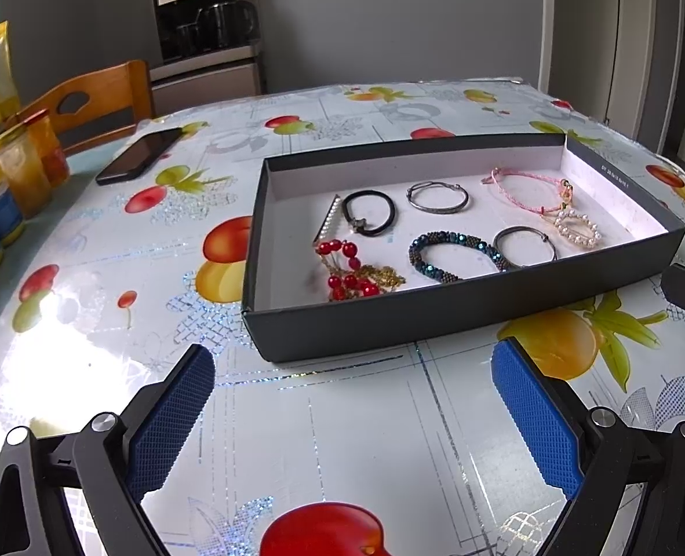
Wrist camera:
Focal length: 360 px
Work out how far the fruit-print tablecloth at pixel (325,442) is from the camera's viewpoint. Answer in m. 0.149 m
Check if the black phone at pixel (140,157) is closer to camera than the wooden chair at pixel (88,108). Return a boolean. true
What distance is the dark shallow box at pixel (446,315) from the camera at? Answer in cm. 17.1 cm
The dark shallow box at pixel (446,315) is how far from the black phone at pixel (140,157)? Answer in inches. 17.7 in
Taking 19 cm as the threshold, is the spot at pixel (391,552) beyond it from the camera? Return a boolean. false
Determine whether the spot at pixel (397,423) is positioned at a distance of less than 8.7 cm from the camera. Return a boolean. false
